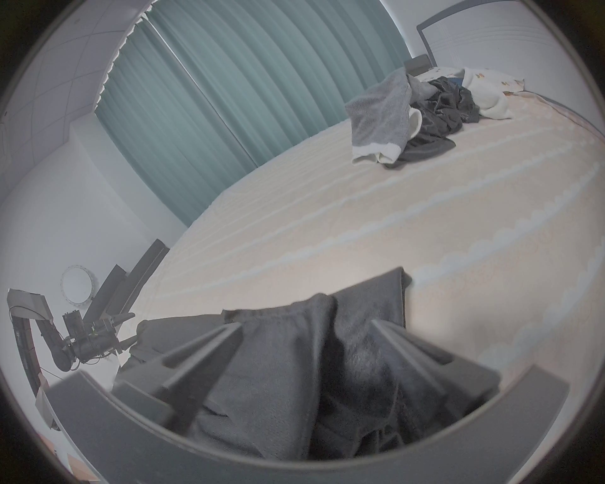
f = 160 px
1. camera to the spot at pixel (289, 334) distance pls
~117 millimeters.
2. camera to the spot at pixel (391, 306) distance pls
~92 millimeters.
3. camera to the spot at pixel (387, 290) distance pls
~98 millimeters.
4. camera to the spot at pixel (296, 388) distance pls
~83 millimeters.
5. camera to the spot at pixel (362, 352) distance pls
~87 millimeters.
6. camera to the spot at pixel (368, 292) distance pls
~105 millimeters.
